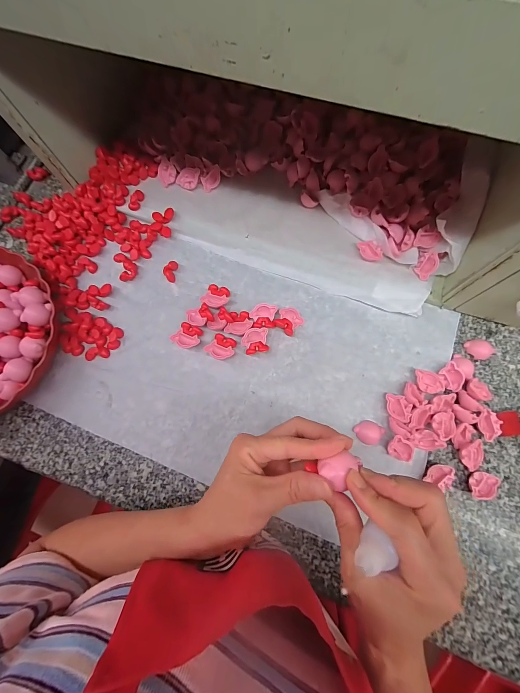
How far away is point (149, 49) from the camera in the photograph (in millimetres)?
205

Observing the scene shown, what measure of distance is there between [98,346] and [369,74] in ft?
1.307

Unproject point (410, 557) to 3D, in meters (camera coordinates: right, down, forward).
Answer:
(0.088, 0.124, 0.166)

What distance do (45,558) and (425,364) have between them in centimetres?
46.1

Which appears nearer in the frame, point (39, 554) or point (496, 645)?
point (39, 554)

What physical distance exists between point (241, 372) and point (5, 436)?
0.316 meters

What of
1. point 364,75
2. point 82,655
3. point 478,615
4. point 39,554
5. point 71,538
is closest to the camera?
point 82,655

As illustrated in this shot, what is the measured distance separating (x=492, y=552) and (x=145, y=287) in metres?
0.552

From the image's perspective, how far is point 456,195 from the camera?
38.2cm

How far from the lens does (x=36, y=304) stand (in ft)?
1.202

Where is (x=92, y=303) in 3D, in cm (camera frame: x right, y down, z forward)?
(-24.0, -6.1, 40.6)

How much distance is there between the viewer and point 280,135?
42.4 cm

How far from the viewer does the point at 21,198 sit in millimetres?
449

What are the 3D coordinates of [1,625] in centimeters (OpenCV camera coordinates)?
(-15.4, 16.7, 17.0)

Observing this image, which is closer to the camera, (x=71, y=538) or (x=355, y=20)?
(x=355, y=20)

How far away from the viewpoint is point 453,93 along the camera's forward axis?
171mm

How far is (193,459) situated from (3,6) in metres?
0.437

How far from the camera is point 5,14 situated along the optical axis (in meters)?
0.218

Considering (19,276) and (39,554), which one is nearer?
(39,554)

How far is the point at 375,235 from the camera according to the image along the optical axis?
39.1cm

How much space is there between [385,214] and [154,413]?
409mm

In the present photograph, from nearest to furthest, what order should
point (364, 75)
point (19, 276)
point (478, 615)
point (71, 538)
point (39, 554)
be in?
point (364, 75) < point (39, 554) < point (71, 538) < point (478, 615) < point (19, 276)

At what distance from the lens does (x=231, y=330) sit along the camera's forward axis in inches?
15.12
